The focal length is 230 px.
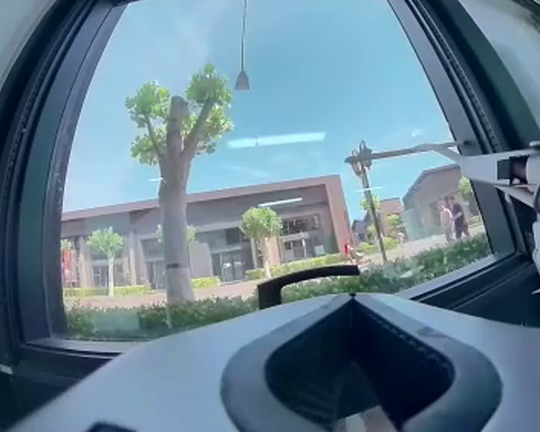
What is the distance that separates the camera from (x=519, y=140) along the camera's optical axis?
0.219 m

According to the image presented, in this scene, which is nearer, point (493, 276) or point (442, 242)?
point (493, 276)

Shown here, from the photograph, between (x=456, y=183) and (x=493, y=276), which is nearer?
(x=493, y=276)

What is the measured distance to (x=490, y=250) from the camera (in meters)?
0.292

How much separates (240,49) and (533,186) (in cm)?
53.4

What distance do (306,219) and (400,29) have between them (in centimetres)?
54.7

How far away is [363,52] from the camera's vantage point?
40.3 cm

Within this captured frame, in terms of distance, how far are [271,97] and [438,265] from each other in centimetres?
42.1

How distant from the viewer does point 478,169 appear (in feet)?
0.554

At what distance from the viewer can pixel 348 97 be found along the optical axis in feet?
1.266

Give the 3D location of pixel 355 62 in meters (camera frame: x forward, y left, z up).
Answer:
(0.400, -0.163, 0.327)

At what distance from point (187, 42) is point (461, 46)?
0.586 meters

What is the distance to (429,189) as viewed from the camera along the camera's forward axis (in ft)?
1.119

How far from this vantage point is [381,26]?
0.416m

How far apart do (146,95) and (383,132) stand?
463 millimetres

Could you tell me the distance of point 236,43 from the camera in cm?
42.9

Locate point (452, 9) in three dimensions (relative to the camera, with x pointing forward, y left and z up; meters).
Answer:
(0.278, -0.363, 0.458)

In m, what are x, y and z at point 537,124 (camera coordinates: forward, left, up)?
(0.209, -0.464, 0.155)

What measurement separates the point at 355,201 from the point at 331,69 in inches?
10.97

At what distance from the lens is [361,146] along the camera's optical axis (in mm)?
368

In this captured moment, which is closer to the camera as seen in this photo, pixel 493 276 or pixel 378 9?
pixel 493 276
